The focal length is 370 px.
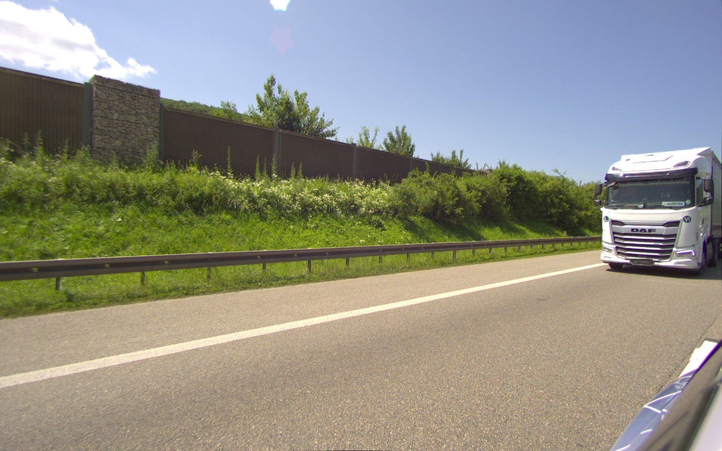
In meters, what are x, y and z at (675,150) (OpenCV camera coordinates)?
(10.19, -2.17, 11.92)

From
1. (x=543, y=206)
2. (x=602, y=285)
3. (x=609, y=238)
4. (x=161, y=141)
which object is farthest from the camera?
(x=543, y=206)

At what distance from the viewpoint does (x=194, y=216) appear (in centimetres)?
1204

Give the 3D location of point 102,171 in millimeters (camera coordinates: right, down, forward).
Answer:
(-8078, -1533, 11869)

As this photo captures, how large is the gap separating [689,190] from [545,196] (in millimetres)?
18664

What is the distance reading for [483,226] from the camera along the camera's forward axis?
22527mm

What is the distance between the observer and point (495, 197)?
79.3ft

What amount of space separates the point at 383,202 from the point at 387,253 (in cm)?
666

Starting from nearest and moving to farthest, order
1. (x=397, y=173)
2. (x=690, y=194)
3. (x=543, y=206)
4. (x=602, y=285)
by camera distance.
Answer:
1. (x=602, y=285)
2. (x=690, y=194)
3. (x=397, y=173)
4. (x=543, y=206)

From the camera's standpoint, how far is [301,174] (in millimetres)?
18421

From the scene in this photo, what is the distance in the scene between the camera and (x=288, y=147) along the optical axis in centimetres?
1792

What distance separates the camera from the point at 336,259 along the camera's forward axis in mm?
10768

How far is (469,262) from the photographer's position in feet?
45.0

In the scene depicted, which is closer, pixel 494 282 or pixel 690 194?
pixel 494 282

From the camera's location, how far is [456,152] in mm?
33245

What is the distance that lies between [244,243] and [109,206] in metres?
3.93

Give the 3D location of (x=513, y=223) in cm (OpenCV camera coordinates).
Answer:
(1069, 14, 2529)

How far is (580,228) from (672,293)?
83.9 feet

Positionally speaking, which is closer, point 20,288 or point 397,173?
point 20,288

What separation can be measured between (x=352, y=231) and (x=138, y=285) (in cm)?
893

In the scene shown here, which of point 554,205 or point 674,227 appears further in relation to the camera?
point 554,205

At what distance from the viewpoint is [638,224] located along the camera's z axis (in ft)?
38.0

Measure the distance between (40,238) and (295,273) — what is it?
243 inches
